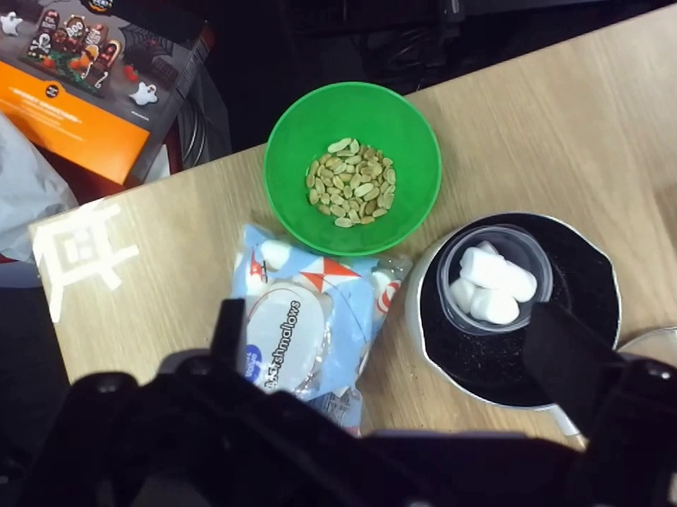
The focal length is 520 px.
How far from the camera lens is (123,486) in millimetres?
90

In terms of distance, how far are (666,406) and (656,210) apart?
1.649 feet

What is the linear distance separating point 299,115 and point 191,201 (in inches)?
5.82

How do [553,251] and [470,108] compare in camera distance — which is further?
[470,108]

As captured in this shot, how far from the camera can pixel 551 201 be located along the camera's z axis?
534mm

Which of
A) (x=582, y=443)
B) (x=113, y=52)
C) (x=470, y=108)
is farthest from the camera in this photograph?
(x=113, y=52)

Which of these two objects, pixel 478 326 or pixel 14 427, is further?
pixel 14 427

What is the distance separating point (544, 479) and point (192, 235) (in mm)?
483

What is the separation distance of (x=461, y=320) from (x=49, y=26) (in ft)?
2.209

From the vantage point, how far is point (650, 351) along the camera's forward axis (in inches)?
20.33

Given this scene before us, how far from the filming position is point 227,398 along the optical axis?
0.333ft

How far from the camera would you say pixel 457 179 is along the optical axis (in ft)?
1.758

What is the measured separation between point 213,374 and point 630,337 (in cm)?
51.7

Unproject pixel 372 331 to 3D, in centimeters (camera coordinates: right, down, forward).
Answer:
(3.1, 7.2, 48.1)

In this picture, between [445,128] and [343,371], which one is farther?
[445,128]

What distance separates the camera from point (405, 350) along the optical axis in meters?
0.522

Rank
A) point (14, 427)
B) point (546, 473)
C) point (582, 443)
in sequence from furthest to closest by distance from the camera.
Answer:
point (14, 427), point (582, 443), point (546, 473)

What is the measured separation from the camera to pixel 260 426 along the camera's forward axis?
88mm

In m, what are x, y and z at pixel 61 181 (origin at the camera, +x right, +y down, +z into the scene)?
(-0.366, -0.096, 0.656)

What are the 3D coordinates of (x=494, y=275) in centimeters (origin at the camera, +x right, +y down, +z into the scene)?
(13.3, 1.9, 45.9)

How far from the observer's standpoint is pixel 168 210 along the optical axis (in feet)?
1.747

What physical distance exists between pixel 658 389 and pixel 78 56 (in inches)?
30.46

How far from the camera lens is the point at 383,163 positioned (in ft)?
1.725
